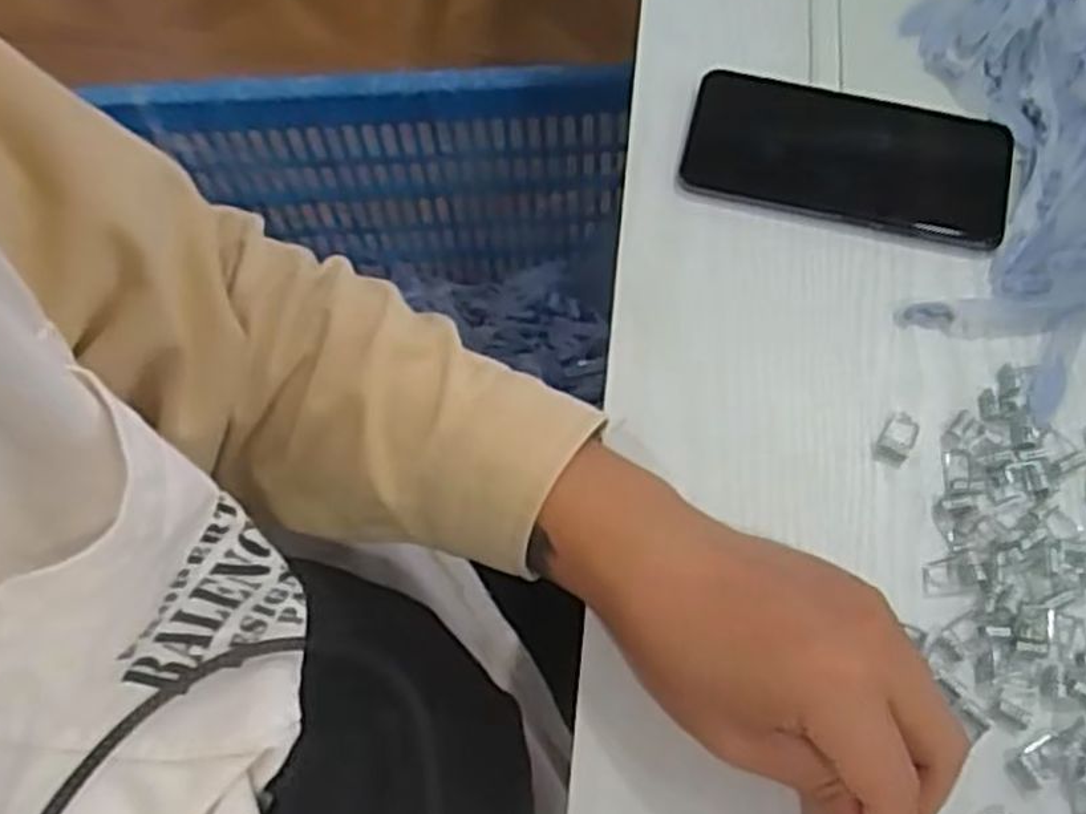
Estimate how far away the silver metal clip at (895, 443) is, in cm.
42.5
